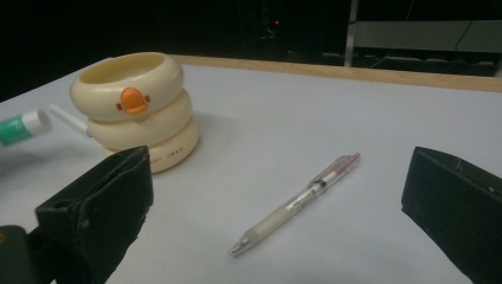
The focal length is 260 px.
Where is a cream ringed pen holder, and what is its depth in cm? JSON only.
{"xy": [129, 95], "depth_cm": 20.9}
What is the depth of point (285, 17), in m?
1.82
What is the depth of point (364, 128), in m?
0.29
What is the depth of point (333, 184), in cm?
22.5
